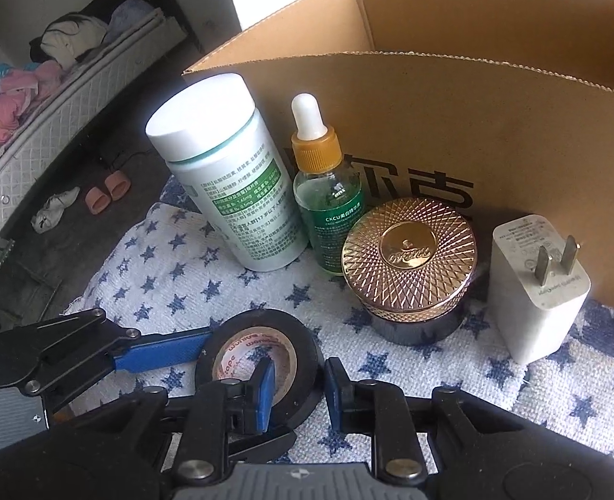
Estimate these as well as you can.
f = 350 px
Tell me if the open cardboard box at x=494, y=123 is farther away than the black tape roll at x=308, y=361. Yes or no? no
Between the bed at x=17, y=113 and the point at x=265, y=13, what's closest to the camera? It's the point at x=265, y=13.
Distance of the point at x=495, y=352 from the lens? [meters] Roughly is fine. 0.14 m or so.
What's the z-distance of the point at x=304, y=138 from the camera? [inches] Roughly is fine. It's 6 in away.
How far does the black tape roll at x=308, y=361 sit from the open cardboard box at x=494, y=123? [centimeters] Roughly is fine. That's roughly 12 cm.
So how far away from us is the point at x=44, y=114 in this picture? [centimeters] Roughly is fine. Around 129 cm.
